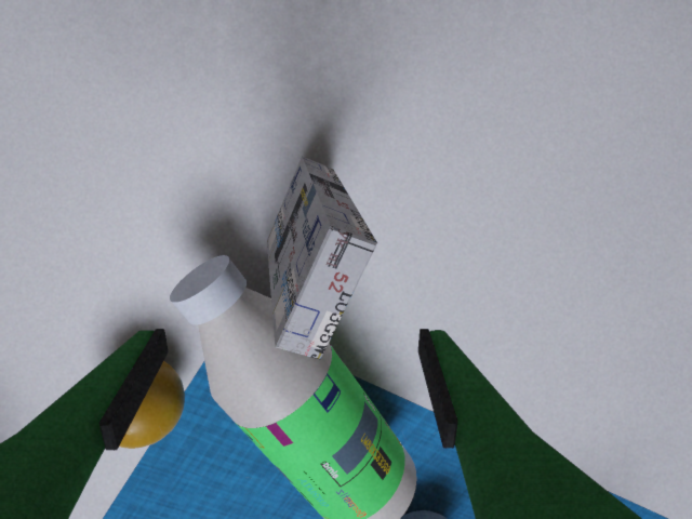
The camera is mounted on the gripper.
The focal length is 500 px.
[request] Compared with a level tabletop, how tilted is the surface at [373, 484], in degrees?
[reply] roughly 24 degrees
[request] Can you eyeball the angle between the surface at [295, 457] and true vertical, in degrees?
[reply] roughly 73 degrees
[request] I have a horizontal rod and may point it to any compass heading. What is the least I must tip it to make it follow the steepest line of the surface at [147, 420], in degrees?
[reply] roughly 25 degrees
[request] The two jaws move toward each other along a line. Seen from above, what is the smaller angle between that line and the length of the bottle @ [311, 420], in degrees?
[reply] roughly 60 degrees
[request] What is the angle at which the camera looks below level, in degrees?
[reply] roughly 64 degrees
